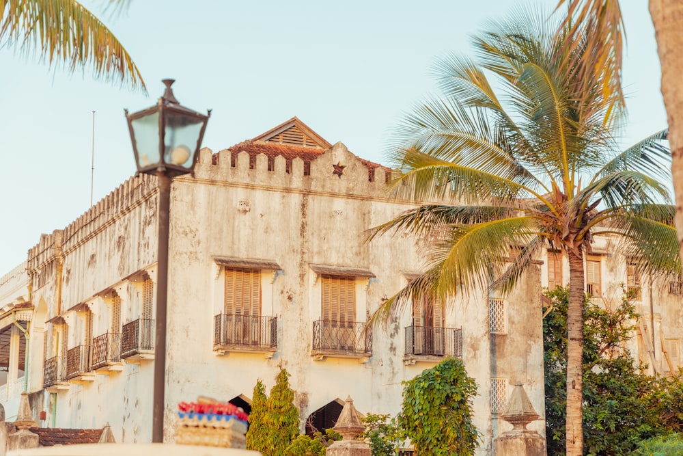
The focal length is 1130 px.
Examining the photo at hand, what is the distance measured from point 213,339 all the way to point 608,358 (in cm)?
1257

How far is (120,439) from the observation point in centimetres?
2741

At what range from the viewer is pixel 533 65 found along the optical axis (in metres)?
18.4

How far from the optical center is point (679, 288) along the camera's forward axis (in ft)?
67.4

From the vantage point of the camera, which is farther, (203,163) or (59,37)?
(203,163)

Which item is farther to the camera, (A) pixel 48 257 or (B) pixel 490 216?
(A) pixel 48 257

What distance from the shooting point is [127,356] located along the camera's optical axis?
26328 millimetres

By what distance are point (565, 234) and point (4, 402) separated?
23991 millimetres

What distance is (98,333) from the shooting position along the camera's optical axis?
99.1 ft

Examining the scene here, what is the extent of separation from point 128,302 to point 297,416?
592 centimetres

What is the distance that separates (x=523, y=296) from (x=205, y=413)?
2145 centimetres

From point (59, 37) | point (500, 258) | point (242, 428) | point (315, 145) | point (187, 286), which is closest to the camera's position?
point (242, 428)

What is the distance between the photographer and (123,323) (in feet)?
93.1

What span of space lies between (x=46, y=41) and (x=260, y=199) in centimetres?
1541

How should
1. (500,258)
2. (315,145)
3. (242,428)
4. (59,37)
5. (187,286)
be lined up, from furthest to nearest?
1. (315,145)
2. (187,286)
3. (500,258)
4. (59,37)
5. (242,428)

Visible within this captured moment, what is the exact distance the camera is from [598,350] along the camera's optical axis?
102ft

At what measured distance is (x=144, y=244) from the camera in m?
27.4

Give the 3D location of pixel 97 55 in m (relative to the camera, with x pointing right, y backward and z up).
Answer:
(-2.58, -11.96, 1.82)

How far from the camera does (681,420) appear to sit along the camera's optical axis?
95.5 ft

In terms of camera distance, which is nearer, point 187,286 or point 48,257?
point 187,286

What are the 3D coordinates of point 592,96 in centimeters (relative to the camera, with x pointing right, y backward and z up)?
(338, -1524, 177)

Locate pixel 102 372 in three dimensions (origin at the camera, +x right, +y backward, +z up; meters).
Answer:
(-6.08, -28.77, -3.66)

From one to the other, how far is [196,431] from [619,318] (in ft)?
82.8
